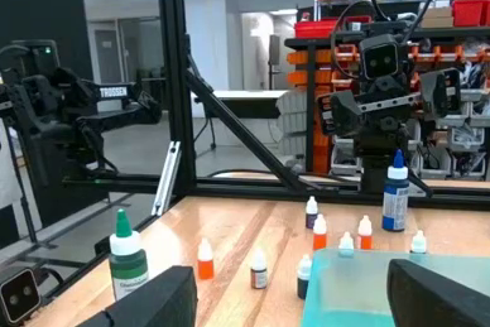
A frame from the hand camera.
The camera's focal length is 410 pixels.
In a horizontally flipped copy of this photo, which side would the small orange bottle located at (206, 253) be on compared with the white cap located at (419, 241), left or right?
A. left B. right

B

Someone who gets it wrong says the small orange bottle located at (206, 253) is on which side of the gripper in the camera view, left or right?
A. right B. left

A

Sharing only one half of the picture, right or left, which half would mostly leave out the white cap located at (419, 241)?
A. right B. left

B

